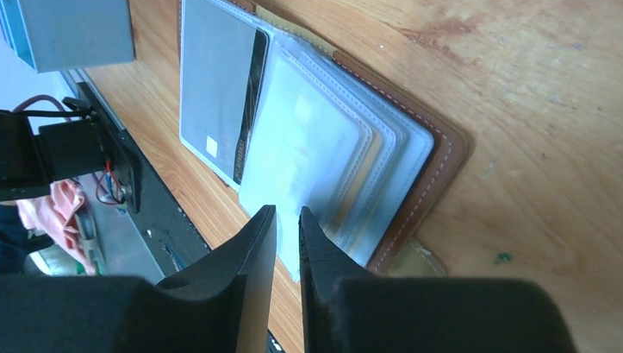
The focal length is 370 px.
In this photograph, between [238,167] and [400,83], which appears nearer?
[400,83]

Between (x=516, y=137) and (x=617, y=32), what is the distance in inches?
1.17

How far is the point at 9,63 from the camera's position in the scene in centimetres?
57.7

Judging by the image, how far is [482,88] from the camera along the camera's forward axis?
100 millimetres

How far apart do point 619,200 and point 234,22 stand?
14.4 cm

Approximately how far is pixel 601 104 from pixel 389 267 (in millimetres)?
83

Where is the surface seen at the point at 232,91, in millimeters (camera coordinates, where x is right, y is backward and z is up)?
(-38, -172, 40)

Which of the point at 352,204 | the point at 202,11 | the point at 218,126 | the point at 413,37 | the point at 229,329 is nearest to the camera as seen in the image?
the point at 229,329

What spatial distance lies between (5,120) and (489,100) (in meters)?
0.425

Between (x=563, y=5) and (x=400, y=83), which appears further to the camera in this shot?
(x=400, y=83)

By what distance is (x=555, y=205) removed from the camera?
9.5cm

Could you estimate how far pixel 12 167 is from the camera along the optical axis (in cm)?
33.7

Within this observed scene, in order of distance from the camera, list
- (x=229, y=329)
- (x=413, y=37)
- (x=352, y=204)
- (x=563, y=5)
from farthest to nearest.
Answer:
(x=352, y=204)
(x=413, y=37)
(x=563, y=5)
(x=229, y=329)

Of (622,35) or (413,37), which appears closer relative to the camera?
(622,35)

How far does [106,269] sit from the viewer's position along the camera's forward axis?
74.9 cm

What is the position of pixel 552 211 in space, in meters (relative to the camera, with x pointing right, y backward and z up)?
(0.061, -0.095, -0.009)

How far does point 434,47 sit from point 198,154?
0.502 ft

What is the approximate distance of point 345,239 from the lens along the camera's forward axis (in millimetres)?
140

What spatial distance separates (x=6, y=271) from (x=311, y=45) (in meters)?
1.471

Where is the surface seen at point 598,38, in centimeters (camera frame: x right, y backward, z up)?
(6.1, -7.9, 2.9)

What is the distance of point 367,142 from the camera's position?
118 millimetres

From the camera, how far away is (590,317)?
9.6 centimetres

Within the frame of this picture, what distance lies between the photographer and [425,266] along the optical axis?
0.130 m
